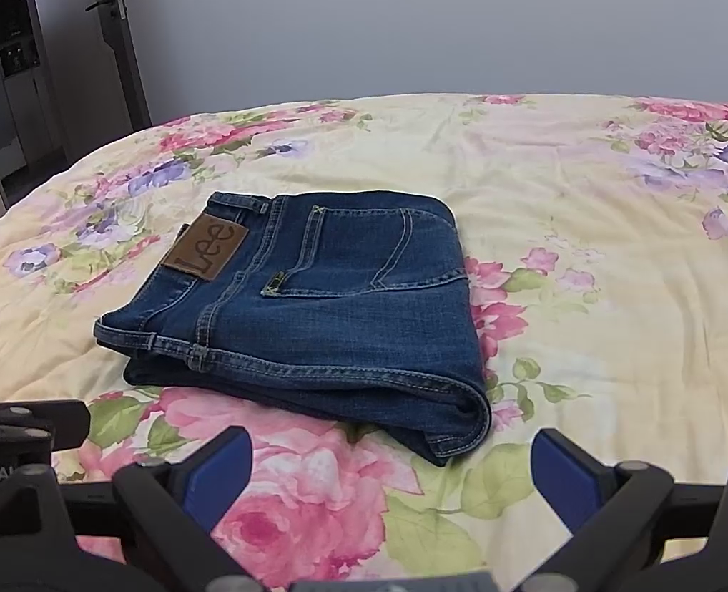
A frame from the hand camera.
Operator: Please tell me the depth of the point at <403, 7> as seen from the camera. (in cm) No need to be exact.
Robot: 180cm
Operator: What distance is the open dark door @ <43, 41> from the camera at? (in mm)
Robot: 2181mm
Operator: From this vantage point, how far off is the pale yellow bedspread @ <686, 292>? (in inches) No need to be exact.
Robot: 15in
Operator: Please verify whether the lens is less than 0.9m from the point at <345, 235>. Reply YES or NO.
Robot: YES
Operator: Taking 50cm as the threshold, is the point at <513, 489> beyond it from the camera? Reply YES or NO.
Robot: NO
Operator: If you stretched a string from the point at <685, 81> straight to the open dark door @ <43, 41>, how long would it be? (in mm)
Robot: 2945mm
